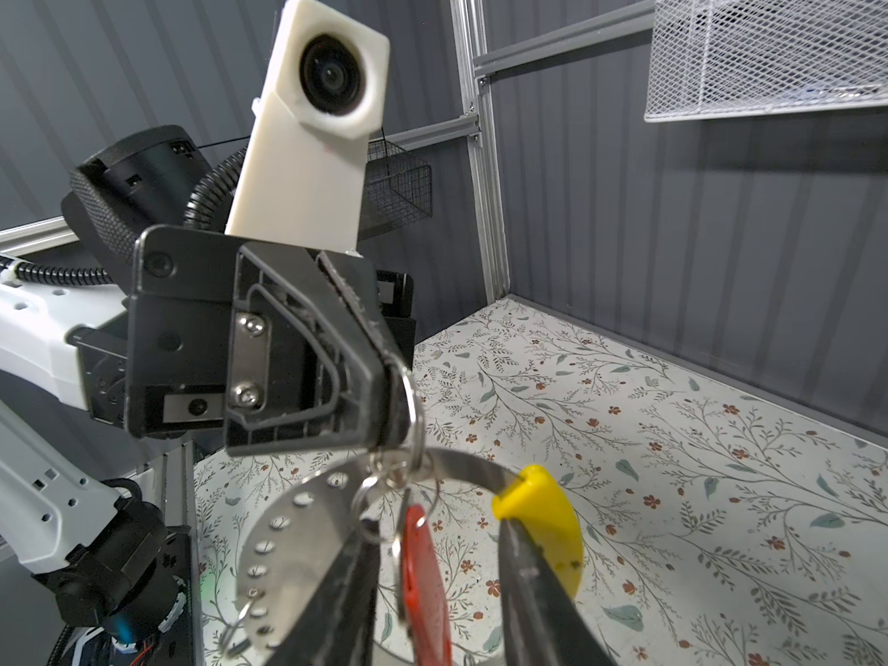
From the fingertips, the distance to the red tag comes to 0.023 m.
